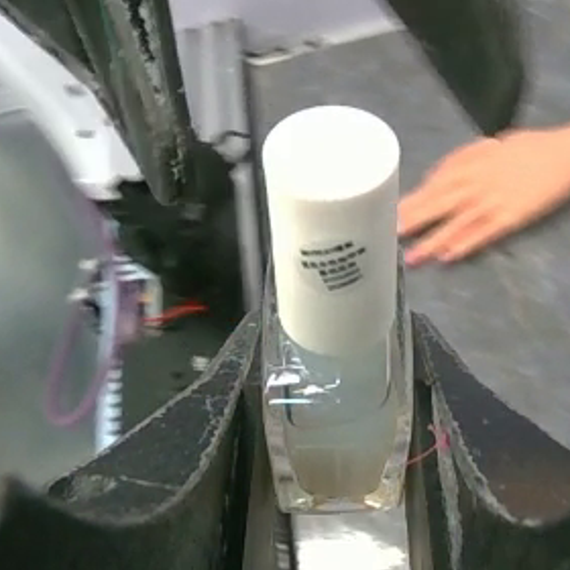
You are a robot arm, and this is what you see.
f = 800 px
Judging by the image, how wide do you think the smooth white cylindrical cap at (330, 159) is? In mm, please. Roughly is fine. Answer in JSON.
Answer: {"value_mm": 14}
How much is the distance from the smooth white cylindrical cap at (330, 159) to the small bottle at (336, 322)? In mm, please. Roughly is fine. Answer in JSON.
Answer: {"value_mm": 23}
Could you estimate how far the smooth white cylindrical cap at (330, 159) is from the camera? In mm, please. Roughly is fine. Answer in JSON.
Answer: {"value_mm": 88}
